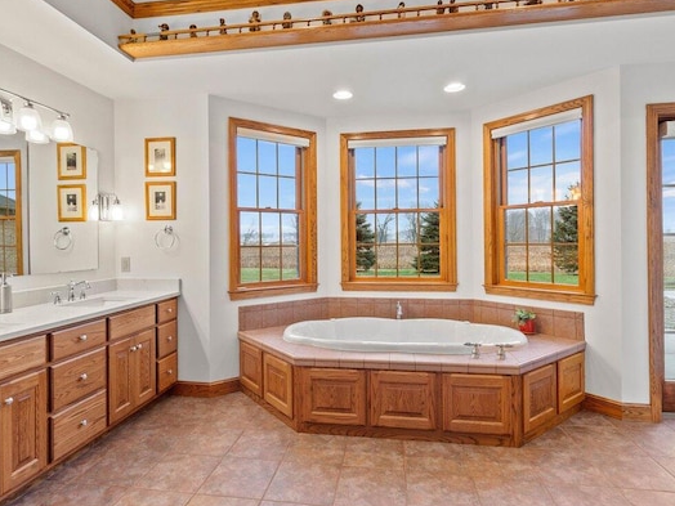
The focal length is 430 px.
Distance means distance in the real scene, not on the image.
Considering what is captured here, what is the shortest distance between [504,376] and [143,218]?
9.65 ft

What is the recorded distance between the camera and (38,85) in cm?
280

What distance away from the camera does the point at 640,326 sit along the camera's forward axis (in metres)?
3.02

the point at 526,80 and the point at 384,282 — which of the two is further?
the point at 384,282

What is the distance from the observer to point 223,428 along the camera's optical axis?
2.85m

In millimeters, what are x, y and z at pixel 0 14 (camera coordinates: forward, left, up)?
(2227, 1784, 1260)

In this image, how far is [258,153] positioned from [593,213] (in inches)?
106

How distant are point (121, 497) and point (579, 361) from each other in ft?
9.85

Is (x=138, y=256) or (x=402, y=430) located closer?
(x=402, y=430)

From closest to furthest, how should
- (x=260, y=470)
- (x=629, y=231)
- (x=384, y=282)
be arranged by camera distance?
(x=260, y=470)
(x=629, y=231)
(x=384, y=282)

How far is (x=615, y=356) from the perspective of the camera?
305 centimetres

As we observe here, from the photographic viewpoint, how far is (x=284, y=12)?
2.73 m

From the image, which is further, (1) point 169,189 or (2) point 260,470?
(1) point 169,189

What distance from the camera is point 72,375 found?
2276 mm

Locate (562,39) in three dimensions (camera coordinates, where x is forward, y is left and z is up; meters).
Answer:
(2.64, -1.35, 1.29)

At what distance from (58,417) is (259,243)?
2.02 metres

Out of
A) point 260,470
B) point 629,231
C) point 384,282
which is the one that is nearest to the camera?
point 260,470

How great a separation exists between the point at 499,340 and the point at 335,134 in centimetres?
228

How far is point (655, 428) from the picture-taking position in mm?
2880

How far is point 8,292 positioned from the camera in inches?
96.6

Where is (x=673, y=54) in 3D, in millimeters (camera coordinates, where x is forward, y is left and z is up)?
(2876, -2182, 1291)

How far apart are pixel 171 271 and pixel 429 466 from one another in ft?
7.86

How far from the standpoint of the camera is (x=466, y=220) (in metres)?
3.90
